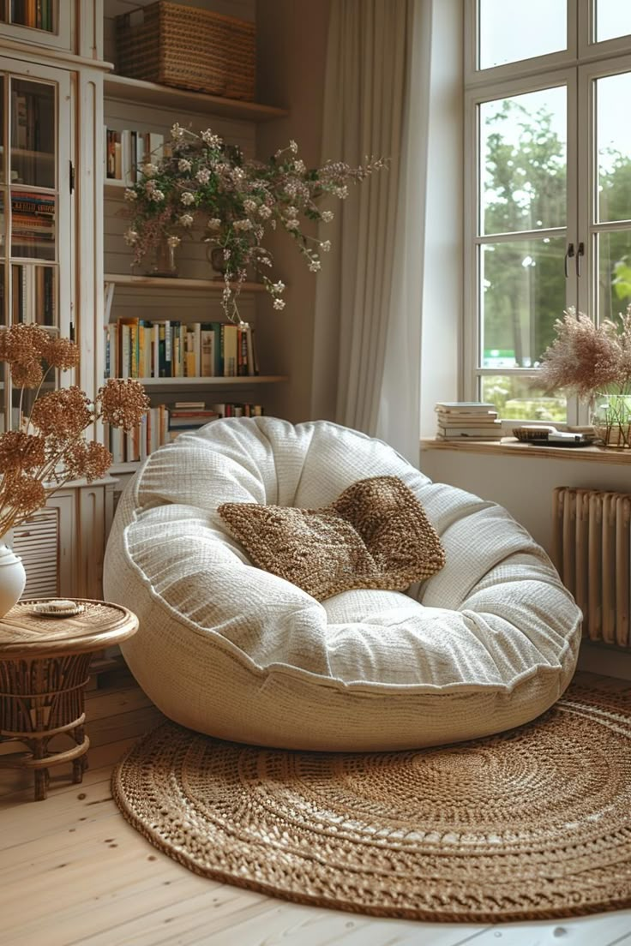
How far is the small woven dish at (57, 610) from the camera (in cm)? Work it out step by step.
Opposite edges: (32, 609), (83, 609)
Actual size ~ 13.1 cm
Size in pixels = 83 - 32 = 51 px
Focal length ~ 1060 px
Depth = focal length * actual size / size in pixels = 1060 * 13.1 / 51 = 272.3 cm
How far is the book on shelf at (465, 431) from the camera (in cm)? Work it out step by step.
Opposite edges: (437, 431), (502, 431)
Actual size ~ 24.3 cm
Size in pixels = 502 - 437 = 65 px
Depth = focal length * actual size / size in pixels = 1060 * 24.3 / 65 = 396.3 cm
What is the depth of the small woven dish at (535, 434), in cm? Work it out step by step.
Opposite edges: (512, 430), (552, 431)
Actual size ~ 14.3 cm
Size in pixels = sqrt((552 - 512)**2 + (431 - 430)**2) = 40 px
Depth = focal length * actual size / size in pixels = 1060 * 14.3 / 40 = 378.9 cm
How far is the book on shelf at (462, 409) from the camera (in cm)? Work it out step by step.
Opposite edges: (434, 408), (495, 408)
Actual size ~ 22.5 cm
Size in pixels = 495 - 434 = 61 px
Depth = focal length * actual size / size in pixels = 1060 * 22.5 / 61 = 391.0 cm
